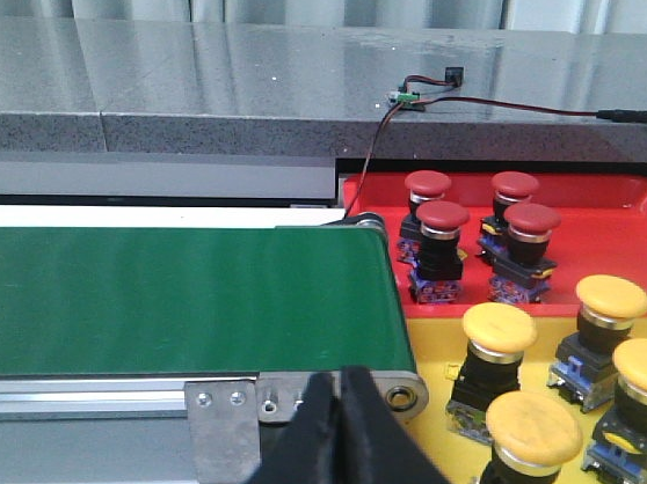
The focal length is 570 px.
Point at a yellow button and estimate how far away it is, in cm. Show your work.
Position in the image: (499, 327)
Endpoints: (463, 327), (535, 327)
Size in pixels = 535 − 463 = 72 px
Actual size ≈ 3.6 cm
Depth = focal length × actual size ÷ size in pixels = 570 × 3.6 ÷ 72 = 28.5 cm
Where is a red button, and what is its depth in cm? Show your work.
Position in the image: (424, 182)
Endpoints: (405, 183), (451, 183)
Size in pixels = 451 − 405 = 46 px
Actual size ≈ 3.7 cm
Depth = focal length × actual size ÷ size in pixels = 570 × 3.7 ÷ 46 = 45.8 cm
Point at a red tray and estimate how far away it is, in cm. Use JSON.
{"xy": [629, 226], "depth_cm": 56.5}
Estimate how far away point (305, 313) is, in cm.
31.2
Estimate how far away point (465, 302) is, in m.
0.443
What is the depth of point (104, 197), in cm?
58.9
